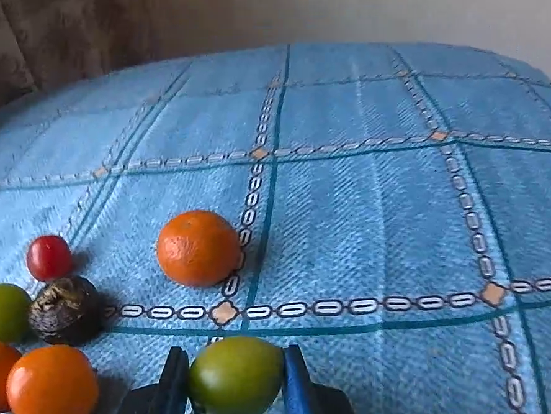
I'm trying to figure out the layout here. Is the green tomato at pixel (236, 378) on the left or the right of the blue checked cloth at pixel (467, 263) in the photo?
left
Is the orange fruit at pixel (198, 249) more than 2.6 inches wide from edge to edge?
No
When the blue checked cloth at pixel (467, 263) is moved to the orange fruit at pixel (198, 249), does it go right or left in the photo?
left
Quick one: is the blue checked cloth at pixel (467, 263) farther from the lens than the green tomato at pixel (236, 378), or closer?
farther
depth check: moving the orange fruit at pixel (198, 249) to the green tomato at pixel (236, 378), does it go closer to the camera or farther from it?
closer
Assuming the green tomato at pixel (236, 378) stays put, should the orange fruit at pixel (198, 249) be carried down or up in the picture to reach it?
down
